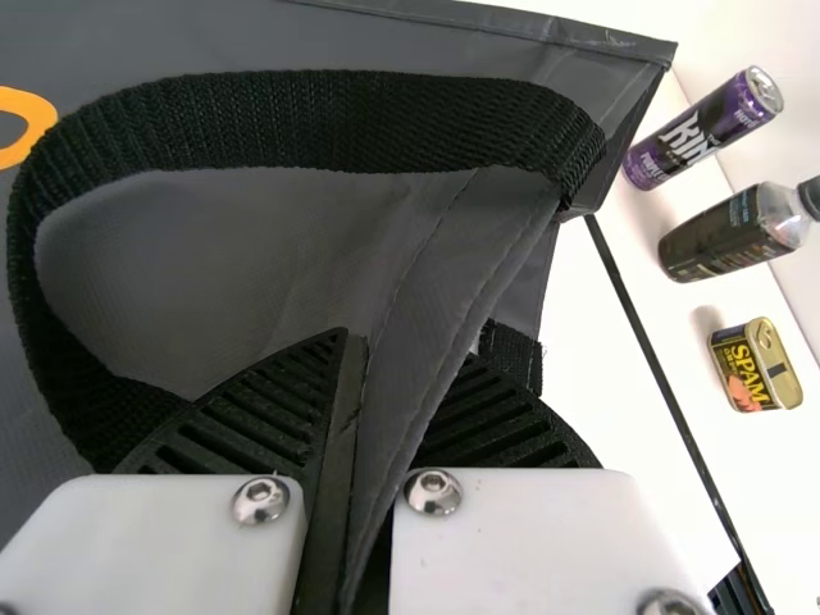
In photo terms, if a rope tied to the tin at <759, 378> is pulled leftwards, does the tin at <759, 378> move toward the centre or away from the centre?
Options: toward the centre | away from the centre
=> toward the centre
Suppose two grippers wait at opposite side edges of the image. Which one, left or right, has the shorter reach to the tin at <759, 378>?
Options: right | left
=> right
